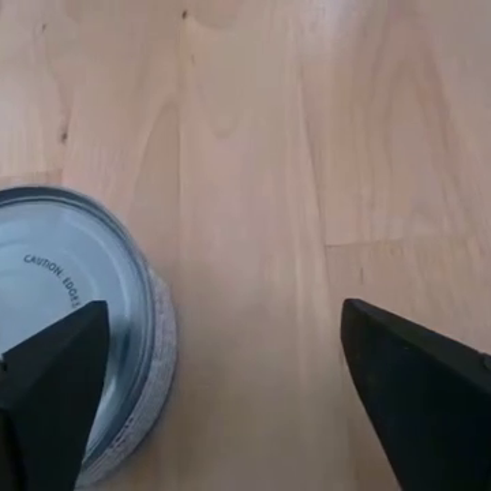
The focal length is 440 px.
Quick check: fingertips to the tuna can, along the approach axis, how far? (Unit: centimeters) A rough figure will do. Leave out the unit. 2
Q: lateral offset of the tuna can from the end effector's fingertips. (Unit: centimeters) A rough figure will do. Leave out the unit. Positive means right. -6
